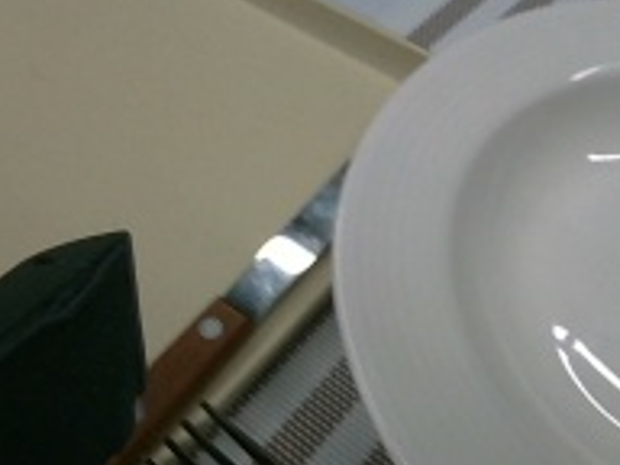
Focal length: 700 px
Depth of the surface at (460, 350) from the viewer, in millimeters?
Around 163 millimeters.
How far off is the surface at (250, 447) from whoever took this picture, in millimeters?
I'd say 174 millimeters.
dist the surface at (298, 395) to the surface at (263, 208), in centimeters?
~6.3 centimeters
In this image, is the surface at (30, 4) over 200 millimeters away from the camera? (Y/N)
Y
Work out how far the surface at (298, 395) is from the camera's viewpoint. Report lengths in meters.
Estimated at 0.190 meters.
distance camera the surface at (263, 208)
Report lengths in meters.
0.224 meters from the camera.
